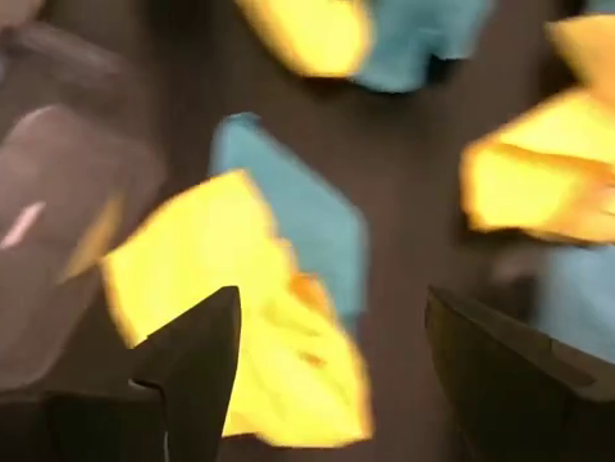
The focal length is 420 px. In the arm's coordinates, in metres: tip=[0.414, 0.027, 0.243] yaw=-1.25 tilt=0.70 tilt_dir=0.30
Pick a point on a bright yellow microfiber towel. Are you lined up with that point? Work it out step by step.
Bright yellow microfiber towel: at (205, 245)
Spot straight below the gripper: (303, 351)
Gap right in the image: about -0.072 m
Gap up in the image: about 0.072 m
Image right, in the arm's axes = (cos(yaw), sin(yaw)) = (cos(-1.25), sin(-1.25)) = (0.315, -0.949)
Image up, in the arm's axes = (-sin(yaw), cos(yaw)) = (0.949, 0.315)
Move = gap right * image right + gap up * image up = -0.072 * (0.315, -0.949) + 0.072 * (0.949, 0.315) = (0.046, 0.091) m
New position = tip + move = (0.414, 0.027) + (0.046, 0.091) = (0.460, 0.118) m
Length of the move = sqrt(0.046^2 + 0.091^2) = 0.102 m
Lined up (within 0.02 m)? 0.102 >= 0.02, so no
